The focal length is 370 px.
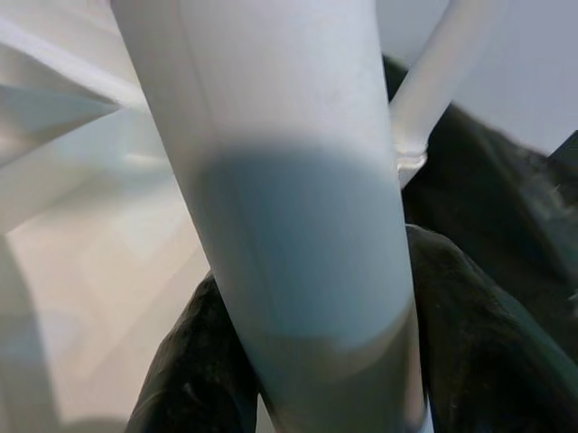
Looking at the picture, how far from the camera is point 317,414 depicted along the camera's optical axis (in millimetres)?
65

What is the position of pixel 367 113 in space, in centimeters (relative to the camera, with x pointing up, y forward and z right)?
(1.5, 5.5, 1.2)

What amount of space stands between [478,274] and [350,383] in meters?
0.029

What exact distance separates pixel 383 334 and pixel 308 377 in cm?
1.5

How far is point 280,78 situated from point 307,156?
0.037ft

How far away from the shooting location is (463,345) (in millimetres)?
57

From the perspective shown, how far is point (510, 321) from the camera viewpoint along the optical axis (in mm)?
57

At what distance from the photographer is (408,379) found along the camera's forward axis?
0.215 feet

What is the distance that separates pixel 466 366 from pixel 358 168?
3.5 centimetres

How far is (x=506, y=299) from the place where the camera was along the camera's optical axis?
6.1 cm

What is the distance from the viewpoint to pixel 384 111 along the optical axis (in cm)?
5.8

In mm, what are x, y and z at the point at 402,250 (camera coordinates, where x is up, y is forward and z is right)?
(-6, 62, 19)

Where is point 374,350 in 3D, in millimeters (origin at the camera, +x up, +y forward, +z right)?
(-23, 60, 14)

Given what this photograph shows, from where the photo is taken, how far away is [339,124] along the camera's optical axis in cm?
5.3

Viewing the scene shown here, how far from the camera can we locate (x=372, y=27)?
2.19 inches

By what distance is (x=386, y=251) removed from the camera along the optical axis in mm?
58

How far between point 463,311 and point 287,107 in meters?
0.042
